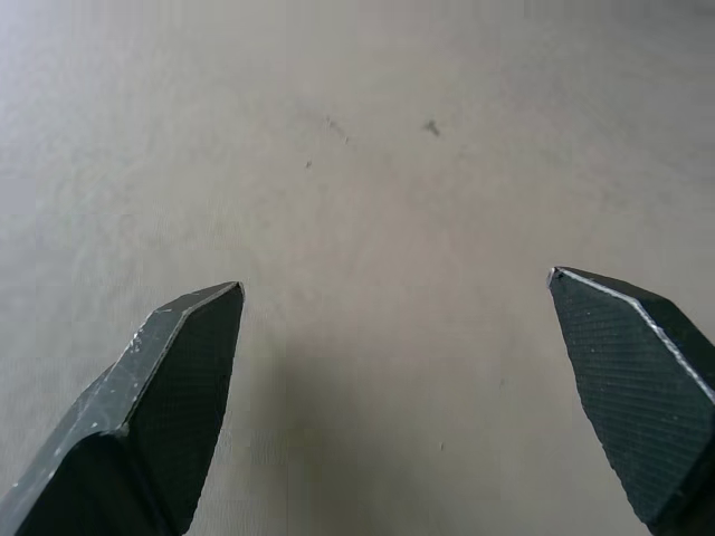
From the spot at pixel (289, 412), how far is the spot at pixel (650, 340)? Give it in cm. Digits only. 7.5
what depth is the spot at pixel (329, 373) at
Give it in cm. Digits only. 11.2
Quick one: depth of the spot at pixel (335, 217)? Give it in cm. Digits only. 14.2
Can you tell how far the spot at pixel (87, 227) is from the camera? Give it in cm. Digits only. 13.0
I want to know how far the spot at pixel (378, 380) is from the camera. Give it in cm. Digits only. 11.2
Tell me the distance between the camera and the spot at pixel (650, 340). Give it in cm. Digits only. 6.8
Can you tell how far the spot at pixel (349, 227) is from the camera? Give it in cm. Digits only. 14.0
what depth is the spot at pixel (289, 412) at
Give it in cm. Digits only. 10.4
